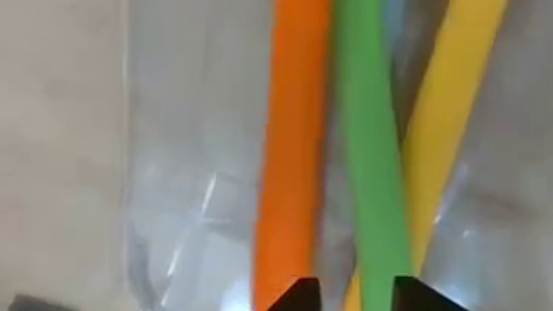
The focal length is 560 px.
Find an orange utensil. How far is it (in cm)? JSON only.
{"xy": [275, 235], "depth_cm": 13.8}
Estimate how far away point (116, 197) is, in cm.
16.5
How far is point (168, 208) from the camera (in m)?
0.163
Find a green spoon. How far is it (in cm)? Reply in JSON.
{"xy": [375, 209], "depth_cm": 13.1}
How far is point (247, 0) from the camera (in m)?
0.117
